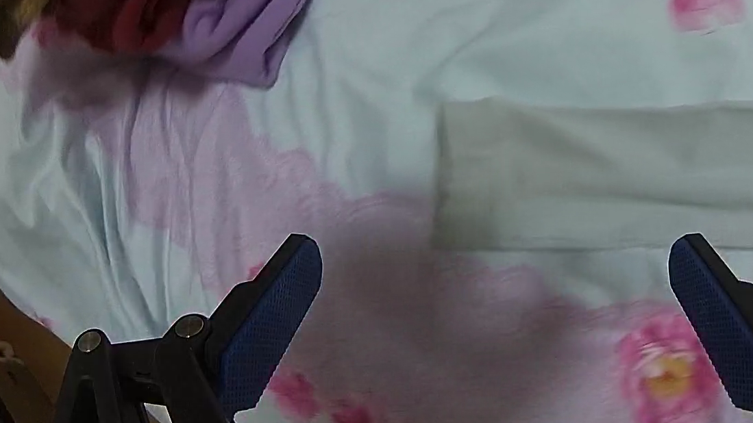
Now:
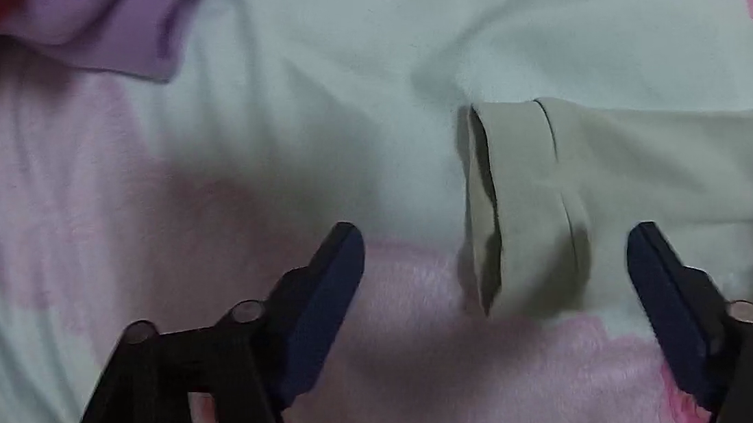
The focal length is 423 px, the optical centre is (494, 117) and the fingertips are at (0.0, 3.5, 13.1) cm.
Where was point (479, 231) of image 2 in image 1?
[440, 185]
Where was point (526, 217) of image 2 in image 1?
[469, 178]
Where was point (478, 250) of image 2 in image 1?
[439, 198]
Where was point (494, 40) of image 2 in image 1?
[462, 61]
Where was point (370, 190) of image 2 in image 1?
[382, 159]
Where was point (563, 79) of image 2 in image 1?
[511, 85]
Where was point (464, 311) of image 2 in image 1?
[431, 243]
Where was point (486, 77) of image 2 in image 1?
[458, 86]
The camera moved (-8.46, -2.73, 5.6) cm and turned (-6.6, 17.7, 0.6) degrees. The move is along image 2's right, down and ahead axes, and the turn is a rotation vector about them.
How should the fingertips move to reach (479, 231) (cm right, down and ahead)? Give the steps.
In image 1: (440, 185)
Lens distortion: small
Corrected for the turn = (440, 185) rotated by (6.6, -17.7, -0.6) degrees = (299, 141)
Shift in x = 299 - 479 = -180 px
Pixels from centre = 299 - 494 = -195 px
Depth = (focal length * move right - pixels from centre * move ahead) / shift = (423 * (-8.46) - (-195) * 5.6) / (-180) = (-3578.58 - (-1092)) / (-180) = -2486.58 / (-180) = 13.8 cm
Right of the camera = (x - centre x) * depth / focal length = (479 - 494) * 13.8 / 423 = -0.5 cm
Down from the camera = (y - centre y) * depth / focal length = (231 - 117) * 13.8 / 423 = 3.7 cm
Offset = (right, down, depth) - fingertips = (-0.5, 3.7, 13.8) - (0.0, 3.5, 13.1) = (-0.5, 0.2, 0.7) cm
Between the fingers? maybe
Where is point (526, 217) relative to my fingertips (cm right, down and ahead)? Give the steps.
In image 1: (469, 178)
Lens distortion: small
Corrected for the turn = (469, 178) rotated by (6.6, -17.7, -0.6) degrees = (332, 132)
Shift in x = 332 - 526 = -194 px
Pixels from centre = 332 - 494 = -162 px
Depth = (focal length * move right - pixels from centre * move ahead) / shift = (423 * (-8.46) - (-162) * 5.6) / (-194) = (-3578.58 - (-907.2)) / (-194) = -2671.38 / (-194) = 13.8 cm
Right of the camera = (x - centre x) * depth / focal length = (526 - 494) * 13.8 / 423 = 1.0 cm
Down from the camera = (y - centre y) * depth / focal length = (217 - 117) * 13.8 / 423 = 3.3 cm
Offset = (right, down, depth) - fingertips = (1.0, 3.3, 13.8) - (0.0, 3.5, 13.1) = (1.0, -0.2, 0.7) cm
Between the fingers? maybe
